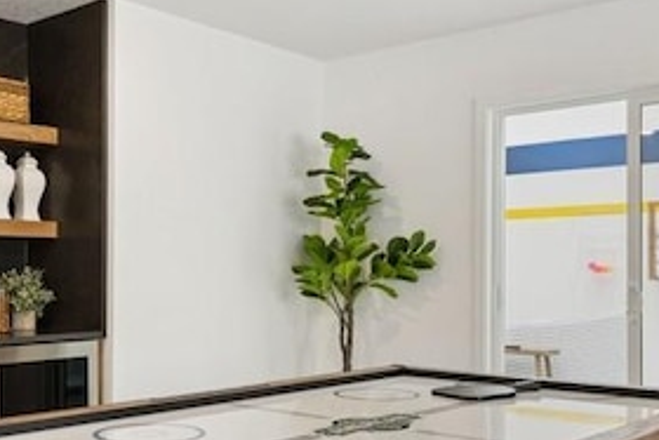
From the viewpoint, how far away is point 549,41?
4655 mm

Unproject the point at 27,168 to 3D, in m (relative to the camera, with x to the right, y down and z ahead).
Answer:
(-1.49, -0.26, 4.11)

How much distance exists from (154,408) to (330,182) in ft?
9.39

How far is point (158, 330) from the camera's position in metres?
4.22

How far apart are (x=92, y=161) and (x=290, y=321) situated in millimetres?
1631

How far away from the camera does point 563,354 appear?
4.70m

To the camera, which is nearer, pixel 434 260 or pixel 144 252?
pixel 144 252

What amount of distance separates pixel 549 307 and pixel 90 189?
2.48m

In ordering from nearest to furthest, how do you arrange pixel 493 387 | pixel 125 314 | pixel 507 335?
pixel 493 387 → pixel 125 314 → pixel 507 335

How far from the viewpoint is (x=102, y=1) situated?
4.11 meters

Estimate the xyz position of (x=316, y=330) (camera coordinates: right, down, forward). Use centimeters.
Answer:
(-9, 69, 531)

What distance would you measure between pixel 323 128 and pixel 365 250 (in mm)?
950

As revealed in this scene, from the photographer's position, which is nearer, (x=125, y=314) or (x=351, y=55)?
(x=125, y=314)

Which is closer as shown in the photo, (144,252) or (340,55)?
(144,252)

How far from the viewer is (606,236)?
15.0ft

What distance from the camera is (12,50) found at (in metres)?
4.39

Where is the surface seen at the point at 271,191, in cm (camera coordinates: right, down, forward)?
(-34, -16, 501)

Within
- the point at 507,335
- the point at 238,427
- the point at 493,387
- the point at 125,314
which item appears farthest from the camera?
the point at 507,335

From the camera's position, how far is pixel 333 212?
4942 mm

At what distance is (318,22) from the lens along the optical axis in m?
4.63

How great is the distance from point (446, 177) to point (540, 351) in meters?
1.07

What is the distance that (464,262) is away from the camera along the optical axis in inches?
191

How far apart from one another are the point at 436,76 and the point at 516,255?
1.09 metres
